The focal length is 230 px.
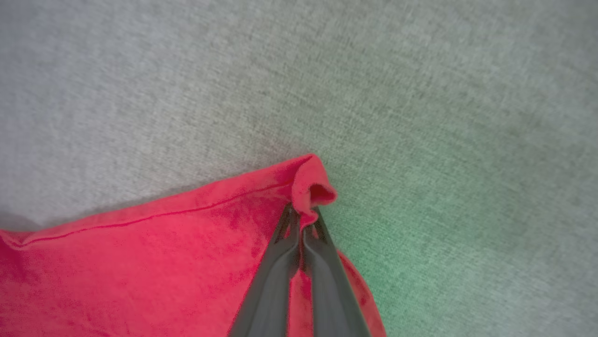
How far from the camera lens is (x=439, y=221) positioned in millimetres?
95

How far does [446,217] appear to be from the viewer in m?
0.094

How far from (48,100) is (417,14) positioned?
0.528 feet

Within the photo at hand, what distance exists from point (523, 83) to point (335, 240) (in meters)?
0.095

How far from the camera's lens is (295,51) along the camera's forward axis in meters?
0.088

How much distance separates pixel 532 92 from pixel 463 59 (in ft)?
0.100

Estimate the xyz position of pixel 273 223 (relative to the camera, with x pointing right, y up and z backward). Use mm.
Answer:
(-10, -23, -95)

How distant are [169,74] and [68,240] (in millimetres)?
92

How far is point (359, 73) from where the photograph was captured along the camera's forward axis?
8.7cm

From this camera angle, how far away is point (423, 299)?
0.103 metres

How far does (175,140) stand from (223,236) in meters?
0.046

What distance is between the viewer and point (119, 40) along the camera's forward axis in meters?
0.092

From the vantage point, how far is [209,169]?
3.88 inches

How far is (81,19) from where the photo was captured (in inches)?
3.63

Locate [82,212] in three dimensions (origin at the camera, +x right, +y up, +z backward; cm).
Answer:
(-10.6, -2.2, -11.1)

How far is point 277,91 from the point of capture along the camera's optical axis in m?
0.090

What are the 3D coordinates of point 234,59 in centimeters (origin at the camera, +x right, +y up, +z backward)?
(-2.5, 4.2, -9.0)

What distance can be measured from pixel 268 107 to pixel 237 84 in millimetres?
15
